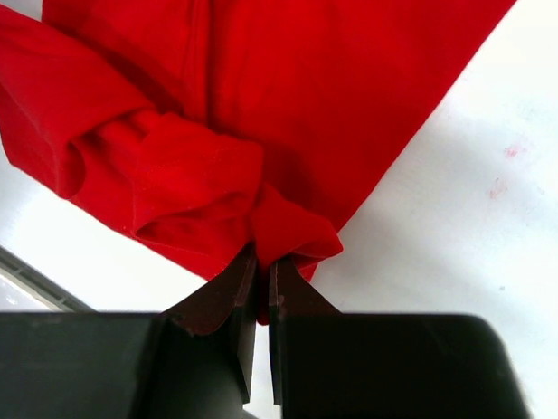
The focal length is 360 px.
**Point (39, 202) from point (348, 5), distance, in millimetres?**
around 276 mm

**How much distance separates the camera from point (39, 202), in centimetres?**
around 28.8 cm

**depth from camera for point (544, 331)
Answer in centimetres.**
around 19.7 cm

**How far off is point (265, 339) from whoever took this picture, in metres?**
around 0.274 m

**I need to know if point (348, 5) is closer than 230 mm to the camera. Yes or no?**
yes

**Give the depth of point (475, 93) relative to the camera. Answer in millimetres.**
around 158 mm

